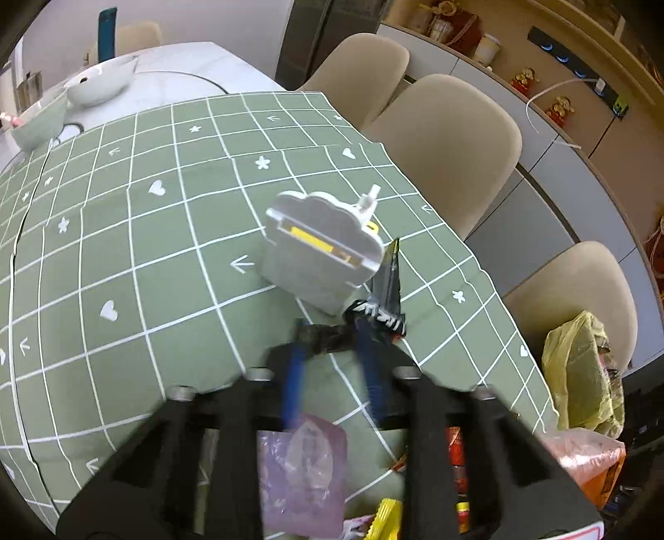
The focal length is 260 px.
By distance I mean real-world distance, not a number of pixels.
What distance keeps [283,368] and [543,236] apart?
87.3cm

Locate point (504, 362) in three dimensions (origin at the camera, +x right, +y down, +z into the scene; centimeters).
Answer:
(15.9, 8.9, 17.9)

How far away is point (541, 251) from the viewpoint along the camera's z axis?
24.22 inches

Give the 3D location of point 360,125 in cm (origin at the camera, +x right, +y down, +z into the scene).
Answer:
(12.0, -52.6, 85.9)

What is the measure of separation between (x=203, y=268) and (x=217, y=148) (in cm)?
14.0

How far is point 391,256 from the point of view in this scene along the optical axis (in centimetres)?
17.0

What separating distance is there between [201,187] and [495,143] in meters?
0.684

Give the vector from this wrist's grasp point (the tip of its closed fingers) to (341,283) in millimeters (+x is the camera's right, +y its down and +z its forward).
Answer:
(7, -25, 1)

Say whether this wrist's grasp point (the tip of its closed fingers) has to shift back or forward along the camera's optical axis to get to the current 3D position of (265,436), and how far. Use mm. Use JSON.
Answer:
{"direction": "back", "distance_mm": 20}

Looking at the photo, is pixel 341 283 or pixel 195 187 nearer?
pixel 341 283

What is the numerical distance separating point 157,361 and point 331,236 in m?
0.119

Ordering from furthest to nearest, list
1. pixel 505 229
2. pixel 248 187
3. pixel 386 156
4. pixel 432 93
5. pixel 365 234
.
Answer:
pixel 505 229 → pixel 432 93 → pixel 386 156 → pixel 248 187 → pixel 365 234

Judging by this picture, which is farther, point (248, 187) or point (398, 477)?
point (248, 187)

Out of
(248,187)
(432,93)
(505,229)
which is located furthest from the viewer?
(505,229)

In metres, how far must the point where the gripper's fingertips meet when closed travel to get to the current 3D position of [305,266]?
0.036

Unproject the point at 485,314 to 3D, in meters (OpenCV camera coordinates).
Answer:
(0.145, 0.046, 0.201)

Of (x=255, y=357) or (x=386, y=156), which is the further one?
(x=386, y=156)

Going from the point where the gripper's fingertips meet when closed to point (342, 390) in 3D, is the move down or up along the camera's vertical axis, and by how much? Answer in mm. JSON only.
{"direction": "down", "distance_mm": 39}

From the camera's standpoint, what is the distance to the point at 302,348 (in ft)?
0.325

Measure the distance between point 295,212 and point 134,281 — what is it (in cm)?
11.9

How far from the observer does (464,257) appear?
232mm

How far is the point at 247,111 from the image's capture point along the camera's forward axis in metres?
0.271

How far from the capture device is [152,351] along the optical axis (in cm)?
11.5

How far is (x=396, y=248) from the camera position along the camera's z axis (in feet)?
0.580

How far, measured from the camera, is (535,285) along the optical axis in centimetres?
27.1

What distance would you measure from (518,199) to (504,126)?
0.259 meters

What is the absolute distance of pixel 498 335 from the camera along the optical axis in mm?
194
